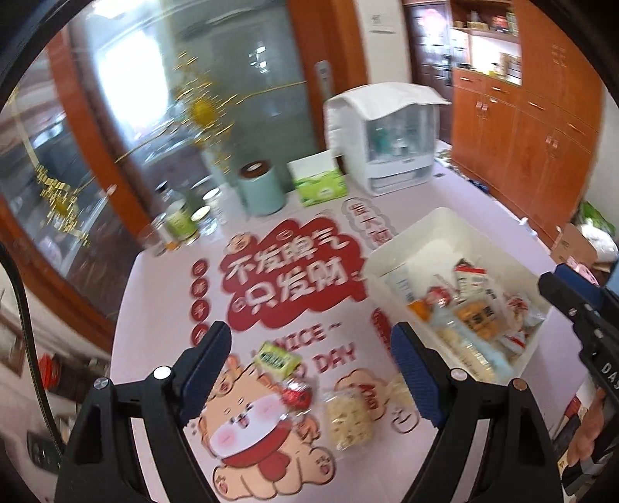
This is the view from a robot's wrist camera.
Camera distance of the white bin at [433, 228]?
The white bin at [433, 228] sits about 45 centimeters away.

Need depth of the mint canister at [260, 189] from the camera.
It's roughly 58 centimeters from the lens.

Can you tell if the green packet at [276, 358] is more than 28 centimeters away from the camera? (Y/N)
Y.

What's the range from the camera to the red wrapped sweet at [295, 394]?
Roughly 31 centimeters from the viewpoint.

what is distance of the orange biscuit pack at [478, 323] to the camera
Around 29 centimeters.

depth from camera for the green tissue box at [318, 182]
It's about 60 centimeters away.

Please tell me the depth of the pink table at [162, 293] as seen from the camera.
53 centimeters.

